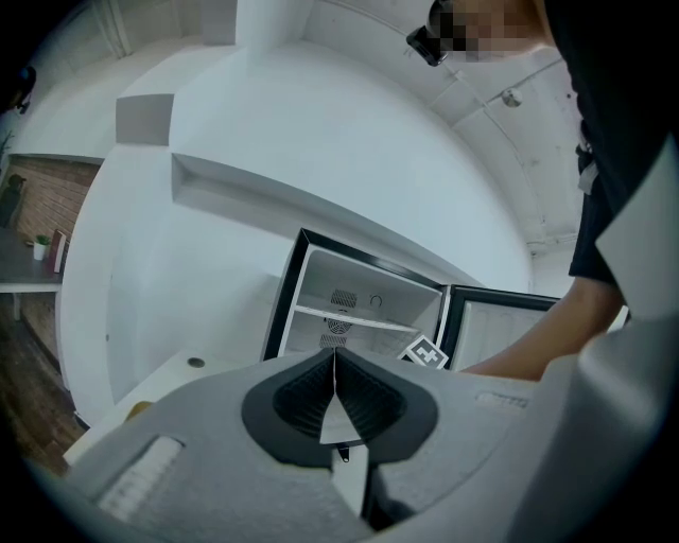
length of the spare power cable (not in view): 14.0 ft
Give the 3D distance separating pixel (x=267, y=298) and the fridge @ (x=361, y=303). Measure in cm. Close to 37.0 cm.
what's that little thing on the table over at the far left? it's a small green plant in a white pot.
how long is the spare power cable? 14.0 ft
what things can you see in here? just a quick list mini fridge, gripper, person's arm, black and white marker, small potted plant, white walls
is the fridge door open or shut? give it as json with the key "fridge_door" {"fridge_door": "open"}
